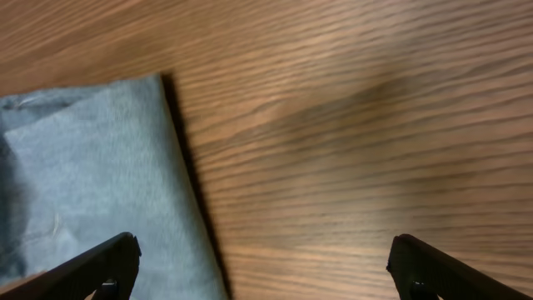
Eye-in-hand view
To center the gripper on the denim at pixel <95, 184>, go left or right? Left.
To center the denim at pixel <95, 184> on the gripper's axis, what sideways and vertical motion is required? Left by 6.1 in / down by 2.4 in.
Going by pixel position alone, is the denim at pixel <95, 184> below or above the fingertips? Above.
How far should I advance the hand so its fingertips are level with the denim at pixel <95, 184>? 5.4 in.
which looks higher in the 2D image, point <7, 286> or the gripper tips The gripper tips.
